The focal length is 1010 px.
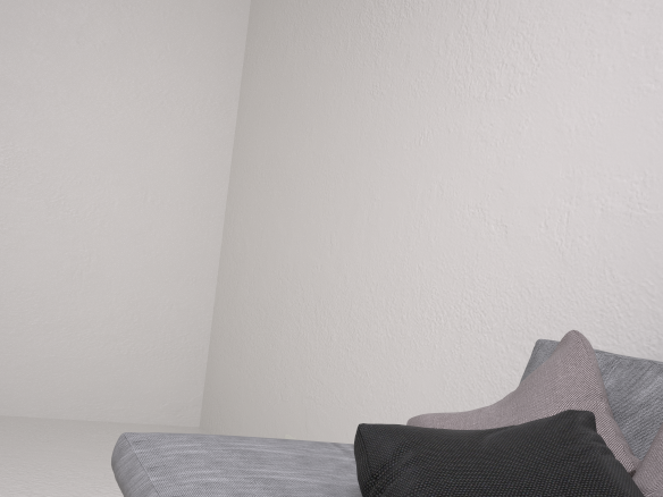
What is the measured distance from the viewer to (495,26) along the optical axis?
10.0 ft

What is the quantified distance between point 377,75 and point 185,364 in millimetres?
2138

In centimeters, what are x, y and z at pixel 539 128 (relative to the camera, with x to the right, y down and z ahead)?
(57, -33, 277)

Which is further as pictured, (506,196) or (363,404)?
(363,404)

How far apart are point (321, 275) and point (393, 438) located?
246 cm

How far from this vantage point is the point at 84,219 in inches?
198

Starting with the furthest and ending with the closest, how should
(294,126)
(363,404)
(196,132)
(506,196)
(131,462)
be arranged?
1. (196,132)
2. (294,126)
3. (363,404)
4. (506,196)
5. (131,462)

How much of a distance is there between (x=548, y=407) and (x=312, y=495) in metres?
0.44

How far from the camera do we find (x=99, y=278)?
5.05 metres

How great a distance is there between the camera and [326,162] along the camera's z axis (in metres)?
4.13

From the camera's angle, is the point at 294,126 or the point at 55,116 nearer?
the point at 294,126

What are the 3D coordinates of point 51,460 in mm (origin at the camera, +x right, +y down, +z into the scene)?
(-1118, 846, 3966)

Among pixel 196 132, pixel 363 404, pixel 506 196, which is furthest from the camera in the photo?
pixel 196 132

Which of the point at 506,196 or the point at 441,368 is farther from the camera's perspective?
the point at 441,368

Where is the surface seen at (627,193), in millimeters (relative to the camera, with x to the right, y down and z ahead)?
(700, -130, 2407)

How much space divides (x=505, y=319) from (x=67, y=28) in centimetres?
310

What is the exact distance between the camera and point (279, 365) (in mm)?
4320

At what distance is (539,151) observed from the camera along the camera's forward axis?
2.76 m

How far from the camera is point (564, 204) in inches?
103

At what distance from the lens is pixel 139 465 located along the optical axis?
5.67ft

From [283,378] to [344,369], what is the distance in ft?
2.01

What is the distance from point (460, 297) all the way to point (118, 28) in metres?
2.81

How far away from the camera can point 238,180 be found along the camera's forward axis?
5.17m
